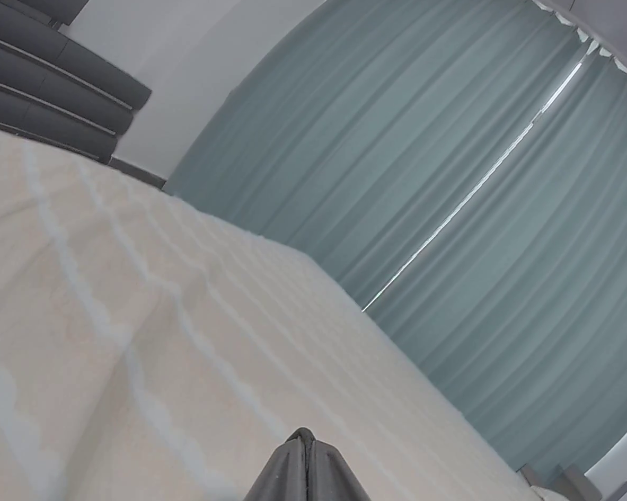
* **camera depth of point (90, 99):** 117 centimeters
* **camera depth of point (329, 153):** 158 centimeters
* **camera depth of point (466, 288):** 124 centimeters
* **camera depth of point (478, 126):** 133 centimeters
